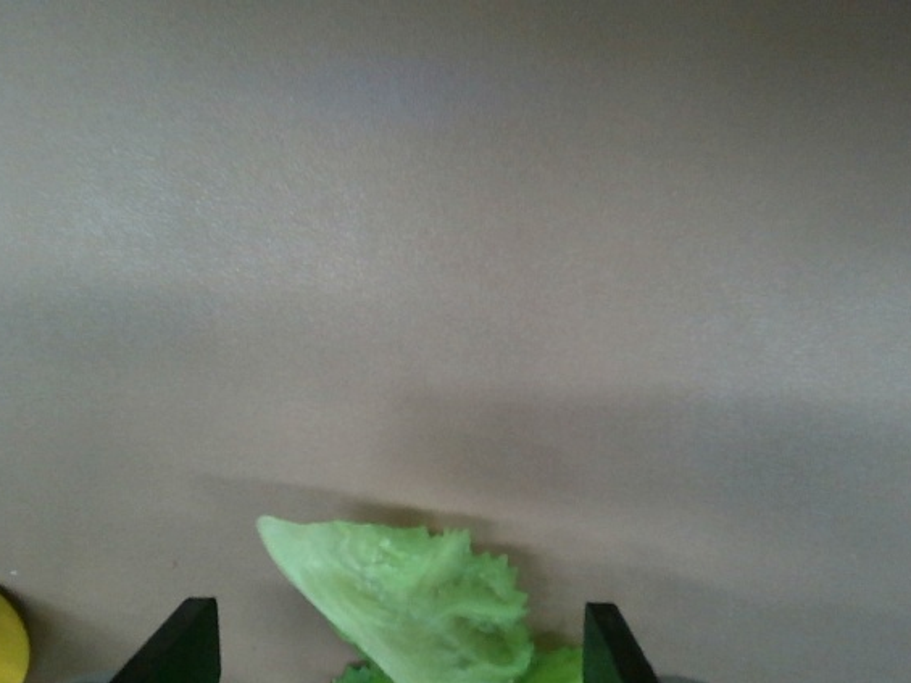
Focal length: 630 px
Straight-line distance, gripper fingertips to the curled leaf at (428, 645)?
Approx. 0.009 m
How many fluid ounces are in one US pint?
There are 16 US fluid ounces in one US pint.
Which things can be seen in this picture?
Leafy greens, part of a rounded yellow object and two dark gripper fingertips are visible on a plain brownish-grey surface.
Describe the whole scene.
A smooth brownish-grey surface fills most of the view, with soft shadows and patches of light across it. At the bottom, a frilly light green leaf lies between two dark gripper fingertips. The edge of a rounded yellow object peeks in at the lower left.
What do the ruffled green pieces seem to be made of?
Leafy plant matter, like lettuce
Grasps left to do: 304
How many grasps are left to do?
304 grasps
